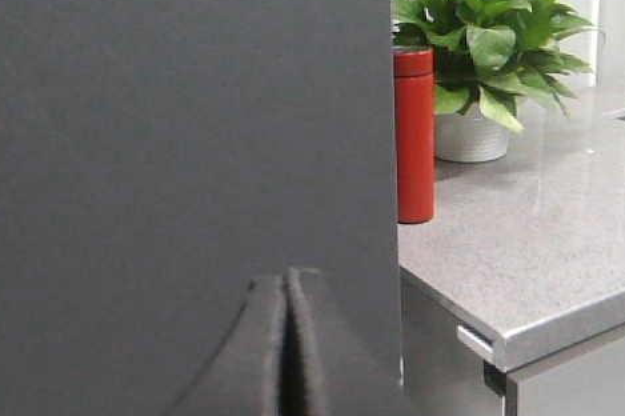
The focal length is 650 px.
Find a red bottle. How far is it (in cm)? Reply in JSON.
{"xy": [413, 135], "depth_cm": 79.2}
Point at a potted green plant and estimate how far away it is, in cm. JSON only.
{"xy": [476, 58], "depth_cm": 87.1}
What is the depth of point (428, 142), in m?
0.81
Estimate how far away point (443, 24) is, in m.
0.94
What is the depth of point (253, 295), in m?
0.10
